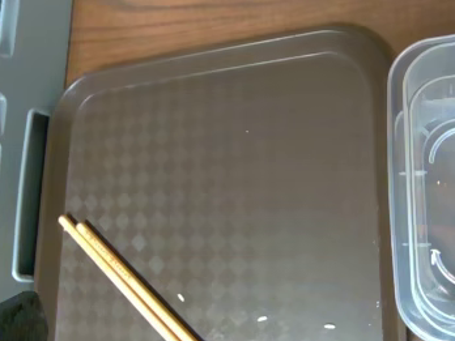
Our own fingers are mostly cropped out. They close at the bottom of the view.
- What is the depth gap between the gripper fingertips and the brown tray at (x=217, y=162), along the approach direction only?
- 23.5 cm
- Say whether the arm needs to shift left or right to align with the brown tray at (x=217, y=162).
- left
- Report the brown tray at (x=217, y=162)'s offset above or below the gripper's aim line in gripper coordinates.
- down by 5.7 cm
